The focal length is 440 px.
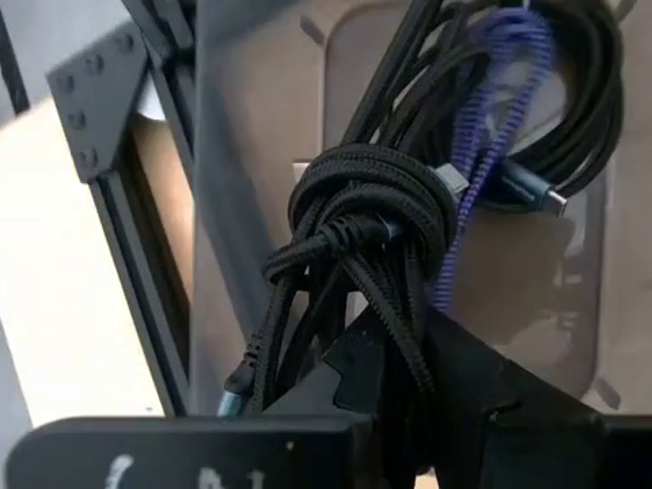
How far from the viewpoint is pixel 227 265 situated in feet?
0.778

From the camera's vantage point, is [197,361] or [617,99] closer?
[617,99]

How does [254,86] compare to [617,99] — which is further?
[254,86]

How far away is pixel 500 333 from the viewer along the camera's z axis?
0.190 metres

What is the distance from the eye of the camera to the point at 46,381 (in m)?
0.286

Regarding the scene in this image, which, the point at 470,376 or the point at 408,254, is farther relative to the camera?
the point at 408,254

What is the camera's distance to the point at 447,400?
0.072m

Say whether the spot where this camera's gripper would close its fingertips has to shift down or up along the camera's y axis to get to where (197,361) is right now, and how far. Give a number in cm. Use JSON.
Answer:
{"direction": "down", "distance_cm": 4.3}

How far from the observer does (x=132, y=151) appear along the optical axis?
25.1cm

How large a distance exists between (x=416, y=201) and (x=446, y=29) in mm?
66

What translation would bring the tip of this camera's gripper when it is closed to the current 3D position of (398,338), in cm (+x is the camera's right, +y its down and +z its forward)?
(-0.4, -0.2, -2.5)

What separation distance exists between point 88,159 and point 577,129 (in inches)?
9.17

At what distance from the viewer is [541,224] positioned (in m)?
0.184

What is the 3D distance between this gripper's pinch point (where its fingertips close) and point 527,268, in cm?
10.5

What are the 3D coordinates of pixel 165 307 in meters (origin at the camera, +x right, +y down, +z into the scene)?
(-0.085, 0.034, 0.240)

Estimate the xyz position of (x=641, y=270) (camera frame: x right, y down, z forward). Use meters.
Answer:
(0.131, 0.011, 0.171)

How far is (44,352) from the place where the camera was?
0.288 metres

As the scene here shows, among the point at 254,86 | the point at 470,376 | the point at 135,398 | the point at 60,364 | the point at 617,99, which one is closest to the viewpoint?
the point at 470,376

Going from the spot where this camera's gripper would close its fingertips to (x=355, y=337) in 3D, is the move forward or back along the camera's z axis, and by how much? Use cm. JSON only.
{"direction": "back", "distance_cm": 2.6}

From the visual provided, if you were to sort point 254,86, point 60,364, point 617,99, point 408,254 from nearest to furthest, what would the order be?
1. point 408,254
2. point 617,99
3. point 254,86
4. point 60,364

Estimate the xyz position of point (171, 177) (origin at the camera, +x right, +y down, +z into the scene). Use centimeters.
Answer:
(-8.4, -3.7, 24.8)

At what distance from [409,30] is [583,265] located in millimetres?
124

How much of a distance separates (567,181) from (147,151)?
0.213m

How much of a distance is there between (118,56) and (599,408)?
11.08 inches

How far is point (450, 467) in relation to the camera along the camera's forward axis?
7.3 cm

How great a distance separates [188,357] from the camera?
0.240m
